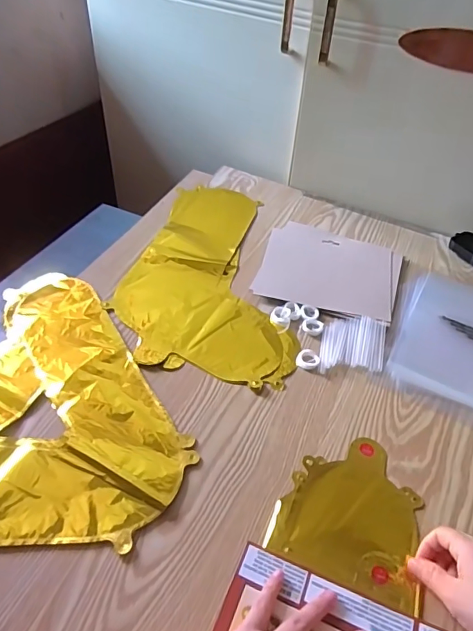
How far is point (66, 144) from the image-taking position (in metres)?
1.044

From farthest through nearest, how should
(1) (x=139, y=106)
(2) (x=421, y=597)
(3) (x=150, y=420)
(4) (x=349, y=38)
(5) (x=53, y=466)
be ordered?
(1) (x=139, y=106) > (4) (x=349, y=38) > (3) (x=150, y=420) > (5) (x=53, y=466) > (2) (x=421, y=597)

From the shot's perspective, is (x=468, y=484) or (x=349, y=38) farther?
(x=349, y=38)

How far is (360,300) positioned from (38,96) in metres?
0.910

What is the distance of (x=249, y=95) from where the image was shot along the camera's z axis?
122.5 centimetres

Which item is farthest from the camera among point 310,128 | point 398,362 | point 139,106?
point 139,106

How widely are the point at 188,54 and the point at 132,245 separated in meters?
0.638

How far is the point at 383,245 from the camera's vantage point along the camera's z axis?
79.2cm

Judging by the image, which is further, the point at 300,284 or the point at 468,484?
the point at 300,284

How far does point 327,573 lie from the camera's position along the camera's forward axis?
430 mm

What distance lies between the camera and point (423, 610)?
0.416 m

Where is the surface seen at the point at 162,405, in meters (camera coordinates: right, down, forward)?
(-0.086, 0.104, 0.545)

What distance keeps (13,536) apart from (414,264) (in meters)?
0.647

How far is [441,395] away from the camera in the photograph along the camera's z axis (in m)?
0.576

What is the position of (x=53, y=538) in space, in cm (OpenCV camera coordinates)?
(-16.8, 20.5, 43.4)

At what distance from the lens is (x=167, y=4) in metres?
1.039

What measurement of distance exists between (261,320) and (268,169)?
80.1 centimetres

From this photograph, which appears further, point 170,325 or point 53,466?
point 170,325

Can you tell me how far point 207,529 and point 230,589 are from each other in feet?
0.183

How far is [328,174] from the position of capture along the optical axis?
83.7cm

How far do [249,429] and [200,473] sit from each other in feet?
0.245

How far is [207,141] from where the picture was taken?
1.254 metres

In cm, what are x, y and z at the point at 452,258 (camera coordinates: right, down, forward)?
(35.3, -9.3, 77.5)
